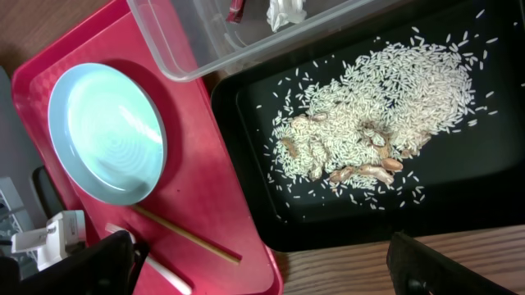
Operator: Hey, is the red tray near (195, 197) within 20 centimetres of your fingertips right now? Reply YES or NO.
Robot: NO.
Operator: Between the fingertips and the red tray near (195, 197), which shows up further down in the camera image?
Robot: The fingertips.
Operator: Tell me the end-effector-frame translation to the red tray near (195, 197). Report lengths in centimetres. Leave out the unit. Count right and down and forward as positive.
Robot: [-8.4, +12.9, +21.0]
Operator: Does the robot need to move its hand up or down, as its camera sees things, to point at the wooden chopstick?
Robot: down
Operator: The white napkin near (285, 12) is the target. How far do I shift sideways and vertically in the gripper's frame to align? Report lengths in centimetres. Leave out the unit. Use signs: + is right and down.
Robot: [+2.0, -8.2]
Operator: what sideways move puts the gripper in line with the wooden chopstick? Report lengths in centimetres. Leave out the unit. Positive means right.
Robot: -4.5
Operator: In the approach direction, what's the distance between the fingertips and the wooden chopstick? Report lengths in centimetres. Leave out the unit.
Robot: 18.4
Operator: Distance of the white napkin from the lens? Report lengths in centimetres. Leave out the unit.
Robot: 22.4
